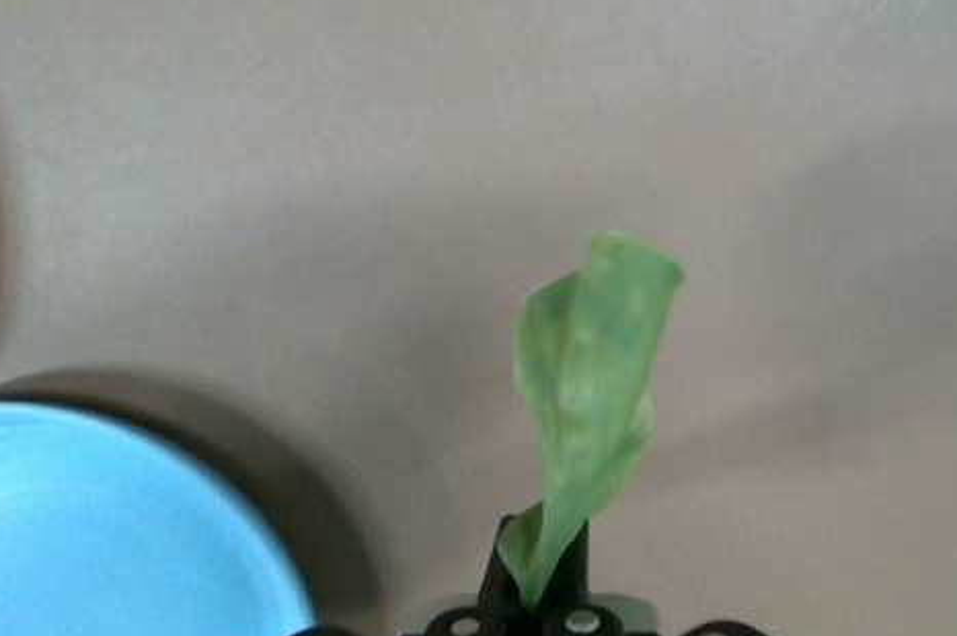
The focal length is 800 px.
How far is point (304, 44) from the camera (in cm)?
25.3
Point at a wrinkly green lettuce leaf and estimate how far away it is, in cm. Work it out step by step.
Pixel: (586, 396)
Endpoints: (541, 600), (613, 231)
Size in the image = √((613 − 541)² + (600 − 231)²) = 376 px
Actual size ≈ 6.4 cm
Distance = focal length × actual size ÷ size in the image = 800 × 6.4 ÷ 376 = 13.6 cm
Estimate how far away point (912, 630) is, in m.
0.297
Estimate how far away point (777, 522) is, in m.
0.288
